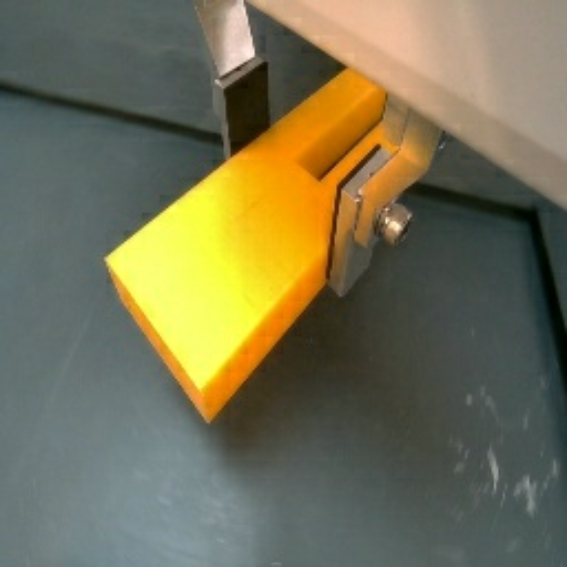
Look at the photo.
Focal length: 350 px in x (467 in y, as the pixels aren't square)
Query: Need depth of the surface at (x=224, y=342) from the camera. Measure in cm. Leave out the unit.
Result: 11.0
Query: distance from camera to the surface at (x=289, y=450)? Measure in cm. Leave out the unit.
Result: 15.8
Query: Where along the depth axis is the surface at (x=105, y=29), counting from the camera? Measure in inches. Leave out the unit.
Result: 9.6
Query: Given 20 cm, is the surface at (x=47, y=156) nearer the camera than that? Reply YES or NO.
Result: NO
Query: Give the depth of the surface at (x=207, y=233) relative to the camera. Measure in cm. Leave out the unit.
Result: 13.0
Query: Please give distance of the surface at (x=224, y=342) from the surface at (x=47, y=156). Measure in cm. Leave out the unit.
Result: 20.9
